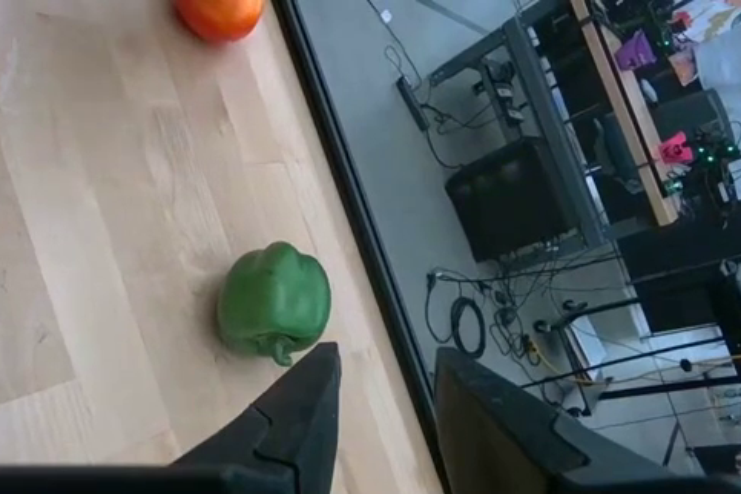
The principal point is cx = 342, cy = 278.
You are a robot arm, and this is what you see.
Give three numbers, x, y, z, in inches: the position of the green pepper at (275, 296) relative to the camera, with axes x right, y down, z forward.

[-1.9, 0.5, 13.4]

